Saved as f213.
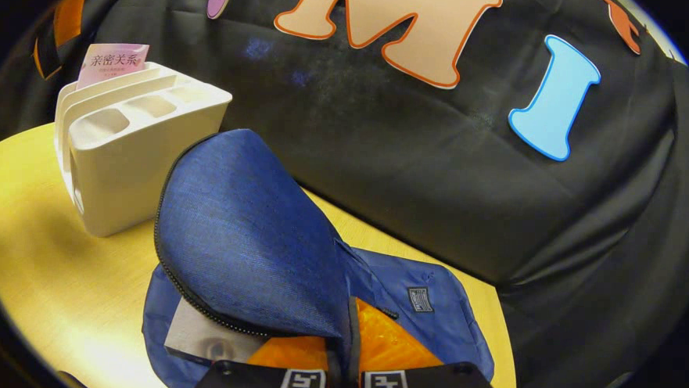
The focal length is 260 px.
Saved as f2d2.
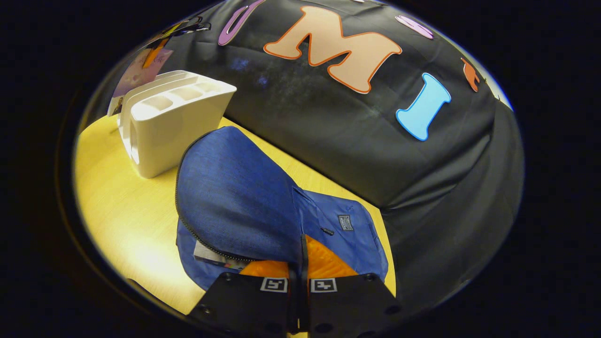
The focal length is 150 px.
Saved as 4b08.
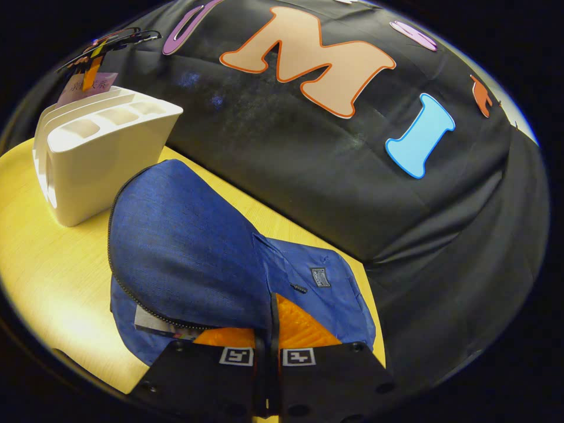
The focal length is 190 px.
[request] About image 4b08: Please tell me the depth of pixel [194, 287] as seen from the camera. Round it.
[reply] Around 9 cm.
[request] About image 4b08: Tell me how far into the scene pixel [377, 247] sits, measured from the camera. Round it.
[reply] Maybe 56 cm.
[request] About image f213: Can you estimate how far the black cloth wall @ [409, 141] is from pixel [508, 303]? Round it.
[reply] approx 55 cm
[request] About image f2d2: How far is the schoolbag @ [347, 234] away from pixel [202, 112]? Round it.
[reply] Around 38 cm.
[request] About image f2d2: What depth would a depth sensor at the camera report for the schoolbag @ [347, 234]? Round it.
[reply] It's about 27 cm away.
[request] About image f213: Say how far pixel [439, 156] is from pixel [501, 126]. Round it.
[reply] About 14 cm, straight-line.
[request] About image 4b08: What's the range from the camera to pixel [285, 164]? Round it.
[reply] I'd estimate 45 cm.
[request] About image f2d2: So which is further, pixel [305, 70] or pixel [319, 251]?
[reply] pixel [305, 70]
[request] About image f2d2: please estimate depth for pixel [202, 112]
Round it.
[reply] 20 cm.
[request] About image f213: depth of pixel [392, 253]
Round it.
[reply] Roughly 45 cm from the viewpoint.
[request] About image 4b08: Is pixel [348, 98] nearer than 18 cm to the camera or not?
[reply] No
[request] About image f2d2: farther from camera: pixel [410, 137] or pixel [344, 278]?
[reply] It would be pixel [410, 137].
